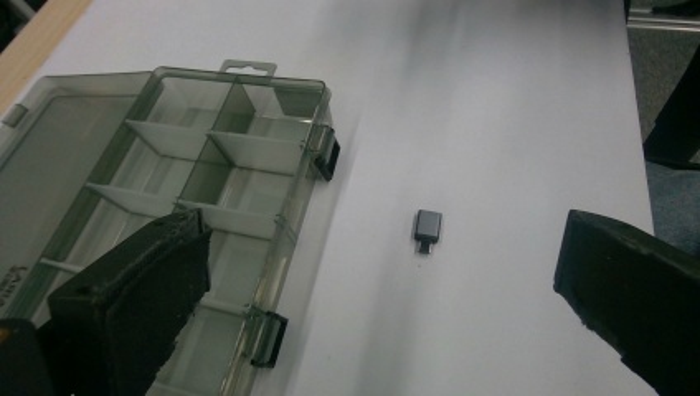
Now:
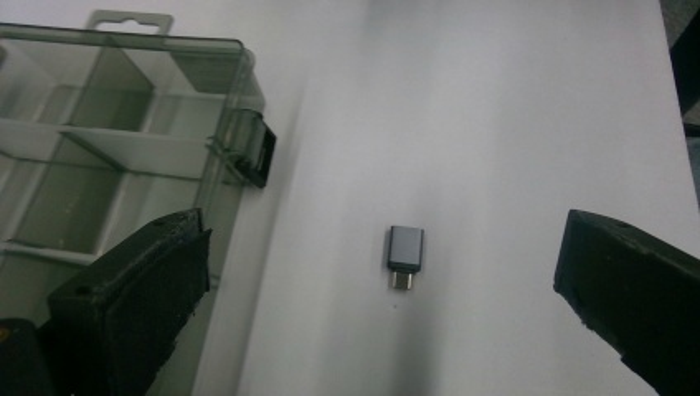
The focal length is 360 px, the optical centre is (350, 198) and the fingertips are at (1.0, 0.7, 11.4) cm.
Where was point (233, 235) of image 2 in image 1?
[306, 213]
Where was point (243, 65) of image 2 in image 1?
[324, 97]
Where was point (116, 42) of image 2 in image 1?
[240, 80]
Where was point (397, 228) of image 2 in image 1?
[423, 211]
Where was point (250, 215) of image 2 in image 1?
[318, 199]
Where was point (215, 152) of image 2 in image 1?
[306, 151]
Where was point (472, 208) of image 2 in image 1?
[479, 201]
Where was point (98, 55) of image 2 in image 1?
[230, 88]
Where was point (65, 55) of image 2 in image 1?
[202, 88]
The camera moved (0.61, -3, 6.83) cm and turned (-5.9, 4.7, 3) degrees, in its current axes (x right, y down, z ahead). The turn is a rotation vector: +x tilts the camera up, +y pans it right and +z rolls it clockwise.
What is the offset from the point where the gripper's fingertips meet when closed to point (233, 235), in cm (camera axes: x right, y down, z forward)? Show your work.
In image 1: (306, 213)
Lens distortion: small
With the camera's turn undone = (306, 213) rotated by (5.9, -4.7, -3) degrees = (275, 179)
Parallax in y = 179 - 235 = -56 px
Pixels from centre = 179 - 198 = -19 px
Depth = (focal length · move down - pixels from centre · move ahead) / parallax = (360 · (-3) - (-19) · 6.83) / (-56) = (-1080 - (-129.77)) / (-56) = -950.23 / (-56) = 17.0 cm
Right of the camera = (x - centre x) · depth / focal length = (233 - 350) · 17.0 / 360 = -5.5 cm
Down from the camera = (y - centre y) · depth / focal length = (235 - 198) · 17.0 / 360 = 1.7 cm
Offset = (right, down, depth) - fingertips = (-5.5, 1.7, 17.0) - (1.0, 0.7, 11.4) = (-6.5, 1.0, 5.6) cm
Between the fingers? no
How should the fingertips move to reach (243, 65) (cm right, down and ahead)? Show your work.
In image 1: (324, 97)
Lens distortion: small
With the camera's turn undone = (324, 97) rotated by (5.9, -4.7, -3) degrees = (286, 57)
Parallax in x = 286 - 243 = 43 px
Pixels from centre = 286 - 350 = -64 px
Depth = (focal length · move right - pixels from centre · move ahead) / parallax = (360 · 0.61 - (-64) · 6.83) / 43 = (219.6 - (-437.12)) / 43 = 656.72 / 43 = 15.3 cm
Right of the camera = (x - centre x) · depth / focal length = (243 - 350) · 15.3 / 360 = -4.5 cm
Down from the camera = (y - centre y) · depth / focal length = (65 - 198) · 15.3 / 360 = -5.7 cm
Offset = (right, down, depth) - fingertips = (-4.5, -5.7, 15.3) - (1.0, 0.7, 11.4) = (-5.5, -6.4, 3.9) cm
Between the fingers? no
